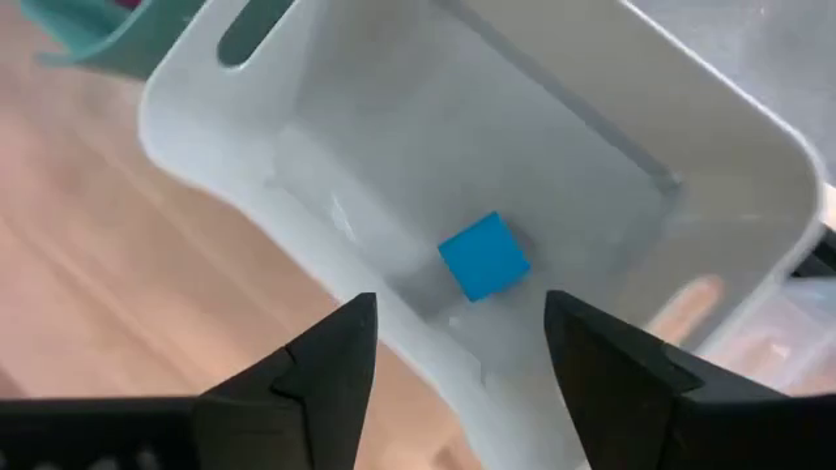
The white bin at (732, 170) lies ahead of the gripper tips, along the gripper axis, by 0.062 meters.
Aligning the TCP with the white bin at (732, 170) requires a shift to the right.
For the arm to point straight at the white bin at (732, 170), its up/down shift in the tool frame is 0.024 meters up.
